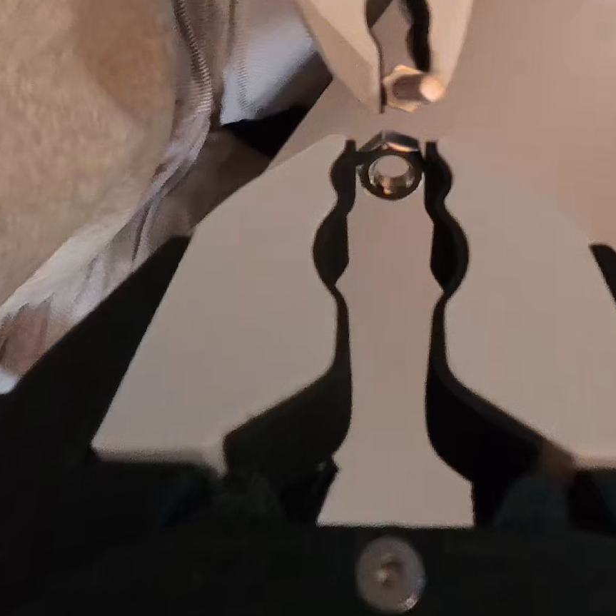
In this image, the depth of pixel (x=487, y=454) is roughly 0.075 m.
From the camera's viewpoint, the farther of pixel (x=70, y=342) and pixel (x=529, y=99) is pixel (x=529, y=99).
As the crow flies, pixel (x=487, y=454) to pixel (x=529, y=99) is 0.306 m.
